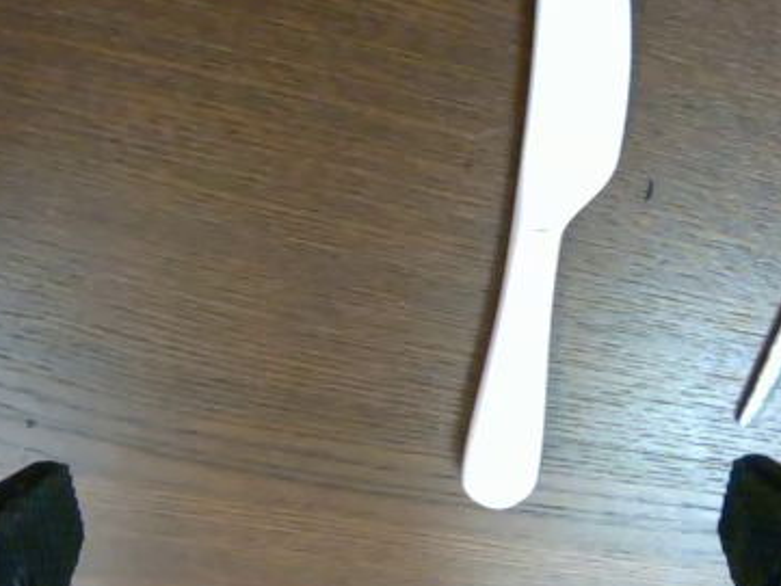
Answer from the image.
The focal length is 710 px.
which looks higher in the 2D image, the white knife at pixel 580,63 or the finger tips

the white knife at pixel 580,63

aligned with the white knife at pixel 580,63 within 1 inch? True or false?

false

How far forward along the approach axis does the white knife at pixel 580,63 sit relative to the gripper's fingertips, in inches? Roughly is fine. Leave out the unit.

3

